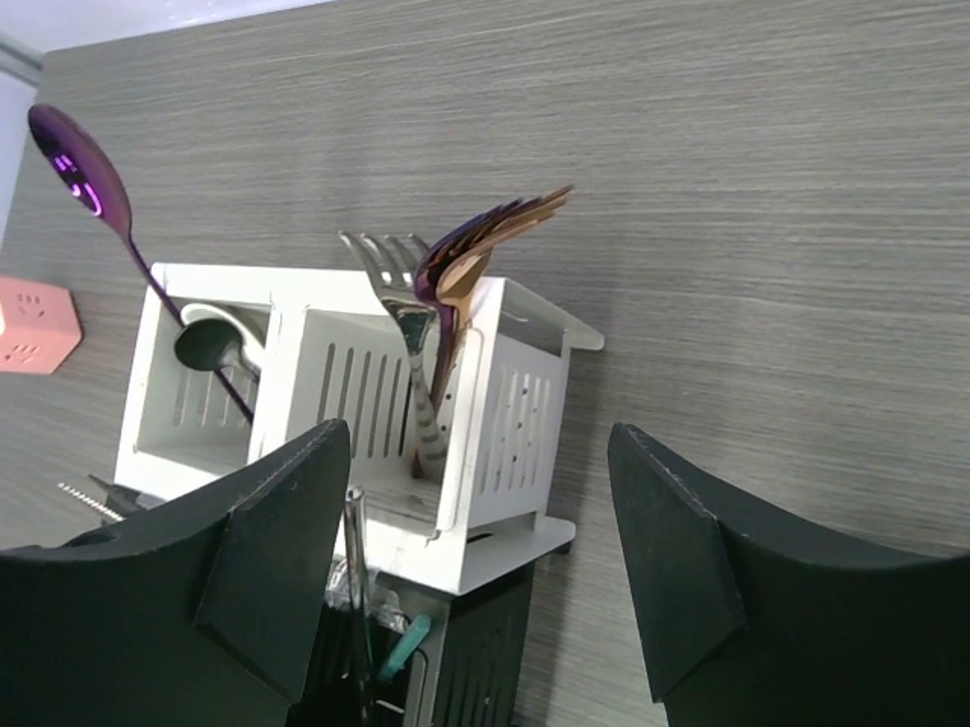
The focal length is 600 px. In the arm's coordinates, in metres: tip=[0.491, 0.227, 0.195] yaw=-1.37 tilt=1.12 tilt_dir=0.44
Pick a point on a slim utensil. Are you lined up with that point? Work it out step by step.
Slim utensil: pixel (68, 147)
Where the gripper would land if it went straight down: (629, 458)
Offset right in the image ≈ -0.175 m
Offset up in the image ≈ 0.116 m
Image right, in the arm's axes = (cos(yaw), sin(yaw)) = (cos(-1.37), sin(-1.37)) = (0.199, -0.980)
Image up, in the arm's axes = (-sin(yaw), cos(yaw)) = (0.980, 0.199)
Move = offset right · image right + offset up · image up = -0.175 · (0.199, -0.980) + 0.116 · (0.980, 0.199) = (0.079, 0.195) m
Target = tip + move = (0.491, 0.227) + (0.079, 0.195) = (0.570, 0.422) m
Distance to move = √(0.079² + 0.195²) = 0.210 m
Lined up (within 0.02 m)? 0.210 ≥ 0.02, so no
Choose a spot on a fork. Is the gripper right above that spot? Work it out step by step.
Fork: pixel (413, 317)
Where the gripper would land if it went straight down: (629, 458)
Offset right in the image ≈ -0.040 m
Offset up in the image ≈ 0.043 m
Image right, in the arm's axes = (cos(yaw), sin(yaw)) = (cos(-1.37), sin(-1.37)) = (0.199, -0.980)
Image up, in the arm's axes = (-sin(yaw), cos(yaw)) = (0.980, 0.199)
Move = offset right · image right + offset up · image up = -0.040 · (0.199, -0.980) + 0.043 · (0.980, 0.199) = (0.034, 0.048) m
Target = tip + move = (0.491, 0.227) + (0.034, 0.048) = (0.525, 0.275) m
Distance to move = √(0.034² + 0.048²) = 0.059 m
Lined up (within 0.02 m)? 0.059 ≥ 0.02, so no
